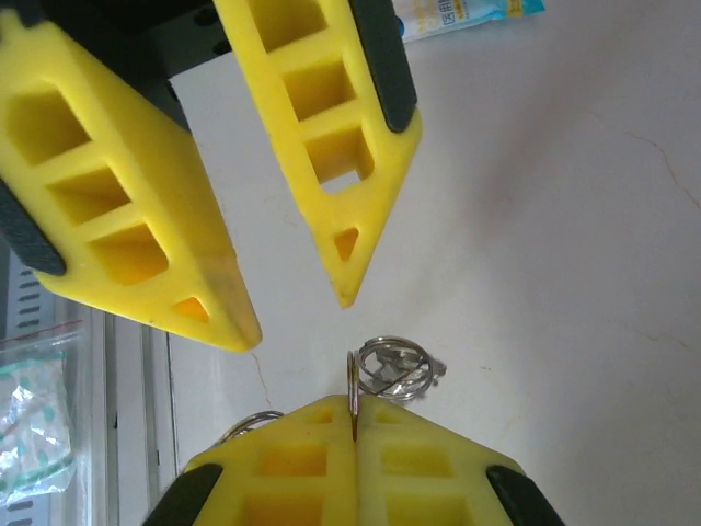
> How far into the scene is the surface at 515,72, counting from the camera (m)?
0.373 m
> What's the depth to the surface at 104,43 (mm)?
82 mm
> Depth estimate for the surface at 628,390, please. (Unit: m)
0.293 m
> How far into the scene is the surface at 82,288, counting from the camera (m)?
0.075 m
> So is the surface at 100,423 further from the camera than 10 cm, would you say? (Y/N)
Y
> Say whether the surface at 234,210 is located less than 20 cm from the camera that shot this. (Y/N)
N
